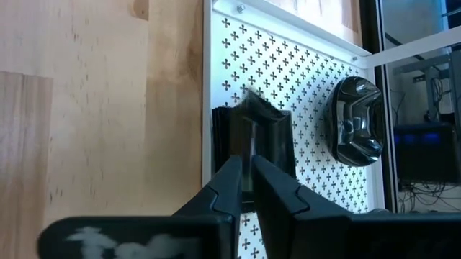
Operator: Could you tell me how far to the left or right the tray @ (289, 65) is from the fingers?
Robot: 4.3 centimetres right
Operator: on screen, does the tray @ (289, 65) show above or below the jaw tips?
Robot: above
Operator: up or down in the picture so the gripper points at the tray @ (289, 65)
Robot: up
